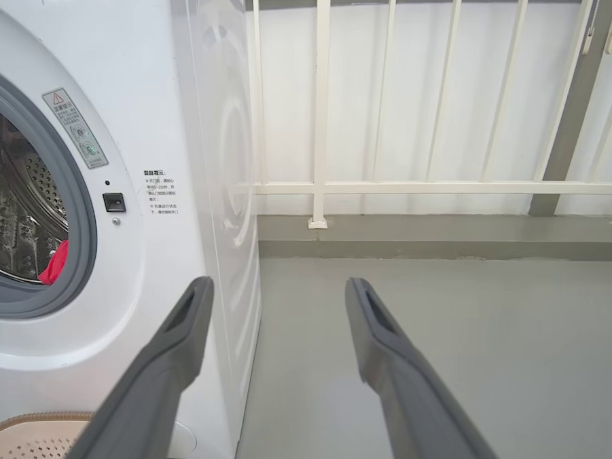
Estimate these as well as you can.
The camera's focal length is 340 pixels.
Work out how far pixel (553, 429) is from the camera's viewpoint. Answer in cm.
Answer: 58.0 centimeters
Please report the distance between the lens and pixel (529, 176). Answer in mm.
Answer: 1235 millimeters
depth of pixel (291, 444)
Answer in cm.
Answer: 54.3 centimeters
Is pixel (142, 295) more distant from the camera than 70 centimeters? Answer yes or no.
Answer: no
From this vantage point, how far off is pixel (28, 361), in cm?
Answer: 41.7 centimeters
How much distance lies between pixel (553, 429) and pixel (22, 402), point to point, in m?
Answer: 0.858 meters
